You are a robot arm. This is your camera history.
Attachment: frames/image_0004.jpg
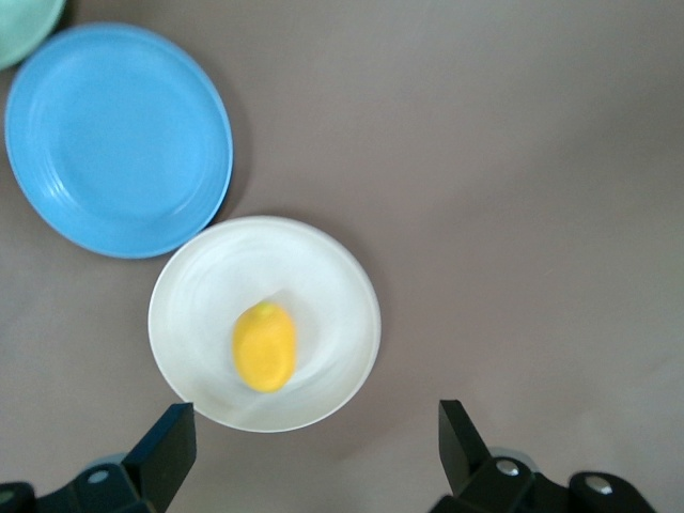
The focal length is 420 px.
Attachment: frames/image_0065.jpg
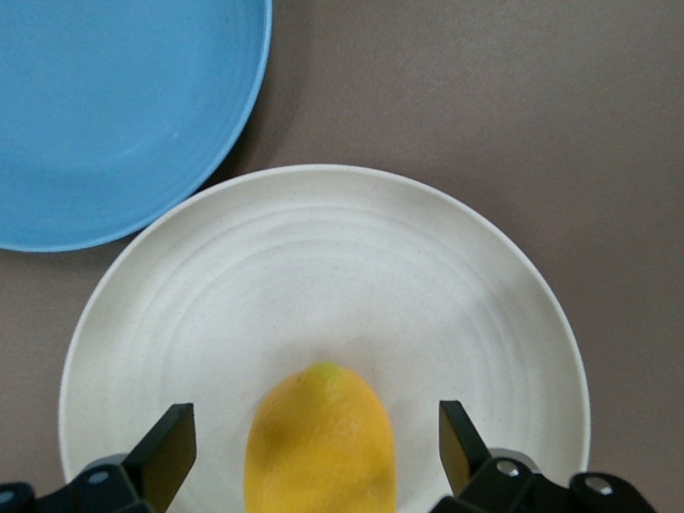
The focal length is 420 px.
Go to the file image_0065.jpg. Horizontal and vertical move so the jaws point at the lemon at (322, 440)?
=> Right by 0.3 centimeters / down by 0.3 centimeters
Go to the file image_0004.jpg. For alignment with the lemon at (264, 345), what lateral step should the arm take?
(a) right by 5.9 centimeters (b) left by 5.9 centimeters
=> (b)
